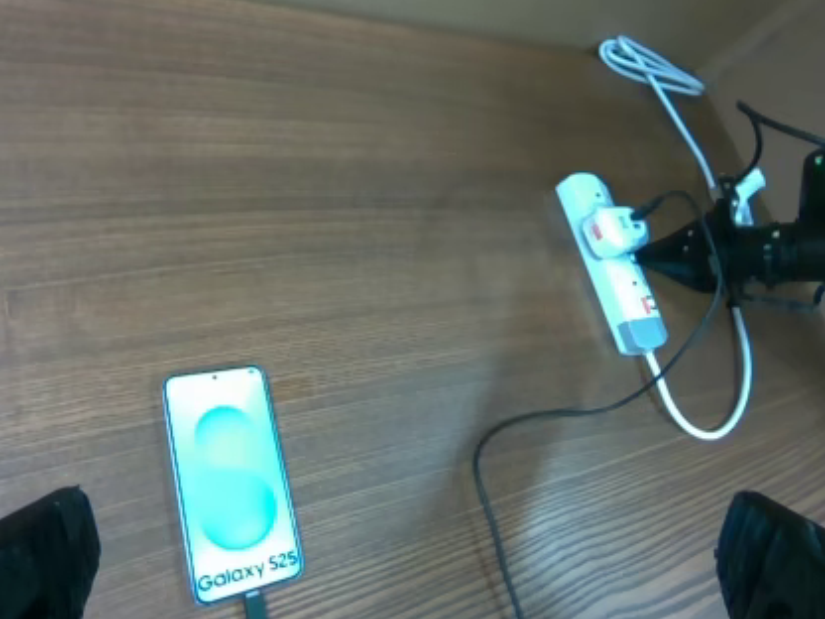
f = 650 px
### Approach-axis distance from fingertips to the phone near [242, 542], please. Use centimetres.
approx. 22.8 cm

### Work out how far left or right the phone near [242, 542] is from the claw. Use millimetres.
left: 112 mm

